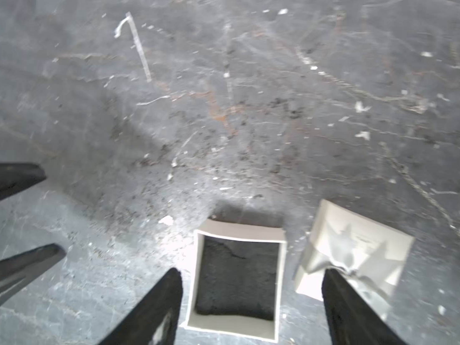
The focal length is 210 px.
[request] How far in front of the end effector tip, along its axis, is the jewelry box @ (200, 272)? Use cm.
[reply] Approx. 6.8 cm.
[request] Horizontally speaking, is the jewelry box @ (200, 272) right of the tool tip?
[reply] No
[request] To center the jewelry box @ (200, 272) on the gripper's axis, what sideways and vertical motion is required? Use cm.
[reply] Left by 5.7 cm; down by 8.7 cm.
